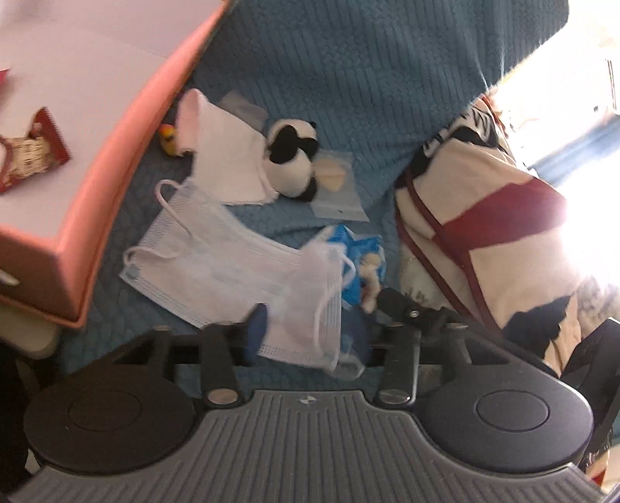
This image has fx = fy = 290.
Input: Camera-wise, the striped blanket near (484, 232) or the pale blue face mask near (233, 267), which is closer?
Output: the pale blue face mask
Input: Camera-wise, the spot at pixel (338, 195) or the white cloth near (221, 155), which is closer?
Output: the white cloth near (221, 155)
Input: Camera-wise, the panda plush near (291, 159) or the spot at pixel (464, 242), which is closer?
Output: the panda plush near (291, 159)
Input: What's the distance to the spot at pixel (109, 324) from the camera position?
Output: roughly 15.5 centimeters
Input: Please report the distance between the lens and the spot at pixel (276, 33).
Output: roughly 27.6 centimeters
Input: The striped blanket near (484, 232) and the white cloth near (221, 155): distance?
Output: roughly 32.4 centimeters
